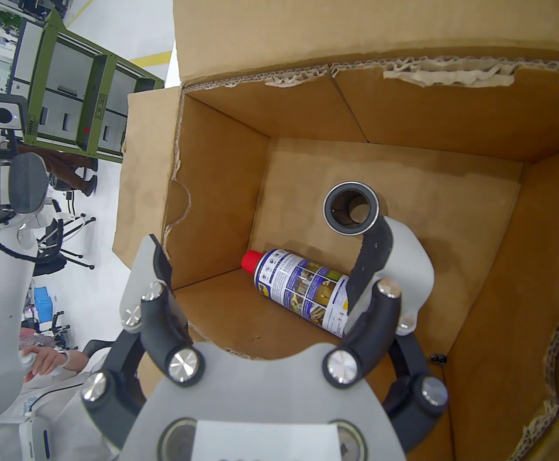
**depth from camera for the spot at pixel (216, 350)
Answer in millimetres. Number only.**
61

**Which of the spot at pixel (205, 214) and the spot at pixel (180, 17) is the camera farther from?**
spot at pixel (205, 214)

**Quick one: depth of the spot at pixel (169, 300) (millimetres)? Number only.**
80

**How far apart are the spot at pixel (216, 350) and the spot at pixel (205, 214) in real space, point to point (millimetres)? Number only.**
212

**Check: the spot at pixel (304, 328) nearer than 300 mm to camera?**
yes

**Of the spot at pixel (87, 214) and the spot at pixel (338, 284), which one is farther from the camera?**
spot at pixel (87, 214)

